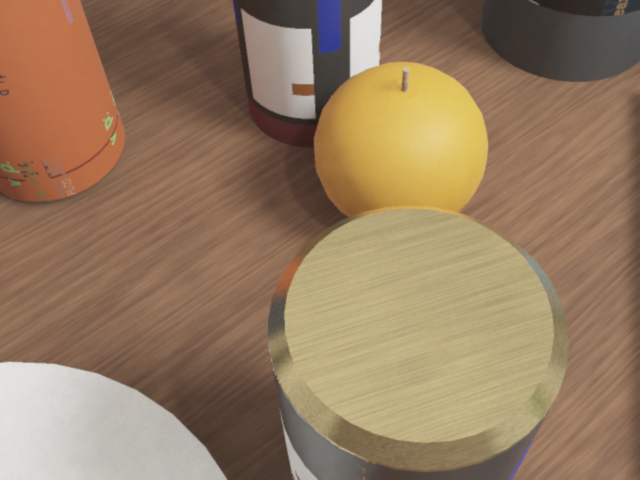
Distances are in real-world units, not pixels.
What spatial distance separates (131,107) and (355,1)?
136 millimetres

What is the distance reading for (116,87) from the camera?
38.7cm

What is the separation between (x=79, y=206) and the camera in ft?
1.124

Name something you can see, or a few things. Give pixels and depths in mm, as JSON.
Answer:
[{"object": "can", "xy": [414, 349], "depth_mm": 160}]

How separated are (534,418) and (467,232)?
0.046m

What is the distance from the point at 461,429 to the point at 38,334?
0.688ft

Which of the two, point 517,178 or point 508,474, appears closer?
point 508,474

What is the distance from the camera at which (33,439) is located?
0.268m

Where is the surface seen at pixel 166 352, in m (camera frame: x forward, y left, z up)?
(0.298, 0.060, -0.044)

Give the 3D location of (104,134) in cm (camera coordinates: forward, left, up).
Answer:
(33.4, 9.5, 4.6)

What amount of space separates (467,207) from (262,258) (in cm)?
9.3

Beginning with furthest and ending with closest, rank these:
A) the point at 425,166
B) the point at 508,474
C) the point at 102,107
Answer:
1. the point at 102,107
2. the point at 425,166
3. the point at 508,474

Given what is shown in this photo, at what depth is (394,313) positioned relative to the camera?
0.165m

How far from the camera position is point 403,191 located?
11.15 inches

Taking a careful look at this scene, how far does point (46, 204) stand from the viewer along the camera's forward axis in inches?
13.53

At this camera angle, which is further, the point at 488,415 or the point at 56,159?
the point at 56,159

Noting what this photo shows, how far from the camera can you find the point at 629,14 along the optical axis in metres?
0.348

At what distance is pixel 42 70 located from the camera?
28.8 centimetres
